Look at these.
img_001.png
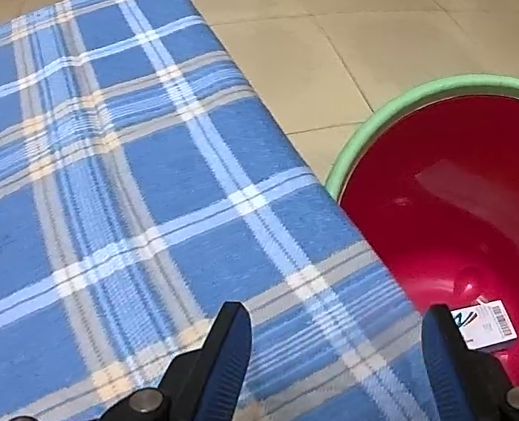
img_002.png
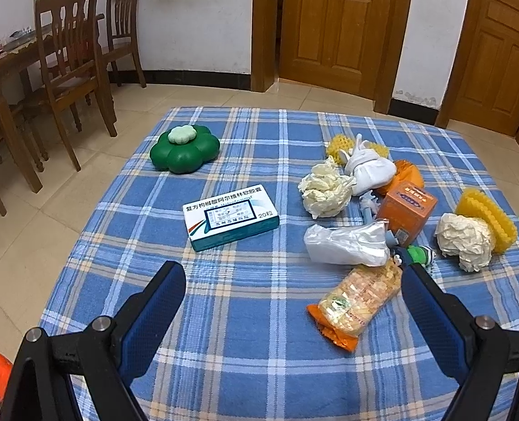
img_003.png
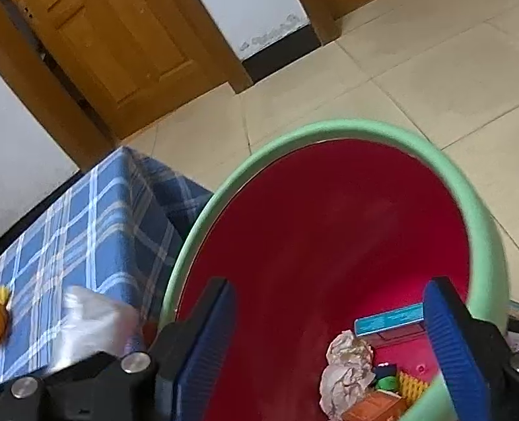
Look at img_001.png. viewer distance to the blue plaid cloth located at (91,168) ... 21 cm.
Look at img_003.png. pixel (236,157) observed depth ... 145 cm.
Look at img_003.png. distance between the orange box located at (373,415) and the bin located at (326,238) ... 17 cm.
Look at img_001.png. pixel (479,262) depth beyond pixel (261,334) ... 27 cm.
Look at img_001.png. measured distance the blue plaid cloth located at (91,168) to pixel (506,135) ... 28 cm.
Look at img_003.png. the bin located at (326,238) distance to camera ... 36 cm.
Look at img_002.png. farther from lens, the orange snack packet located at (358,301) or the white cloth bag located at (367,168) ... The white cloth bag.
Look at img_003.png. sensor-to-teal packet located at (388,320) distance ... 39 cm.
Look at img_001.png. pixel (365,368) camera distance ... 15 cm.
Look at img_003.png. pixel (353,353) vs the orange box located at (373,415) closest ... The orange box located at (373,415).
